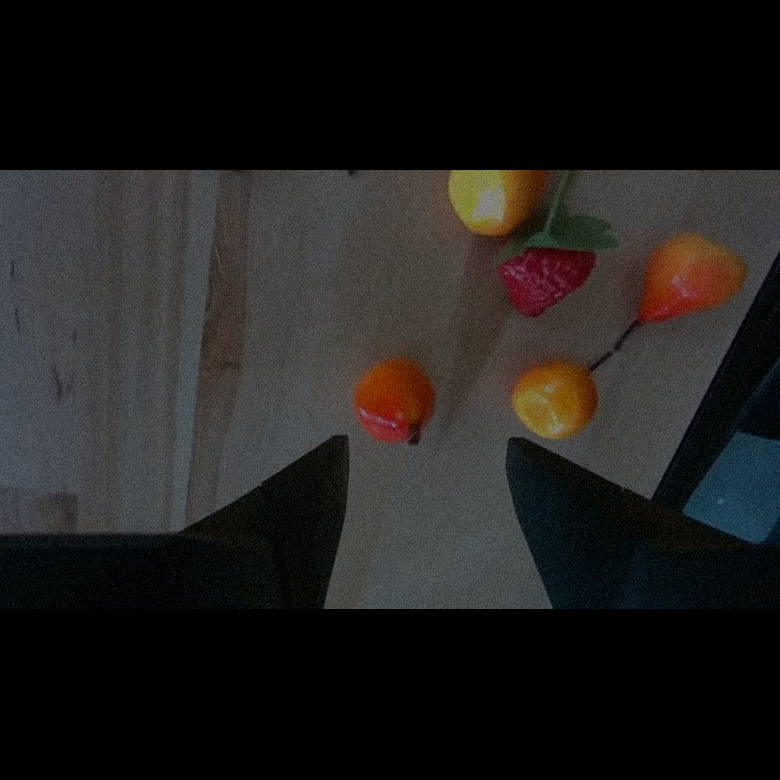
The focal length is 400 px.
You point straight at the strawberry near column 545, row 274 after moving 1.6 inches right and 1.9 inches up.
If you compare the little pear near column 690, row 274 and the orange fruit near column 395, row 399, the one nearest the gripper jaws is the orange fruit.
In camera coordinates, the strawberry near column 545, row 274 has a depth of 5.3 inches.
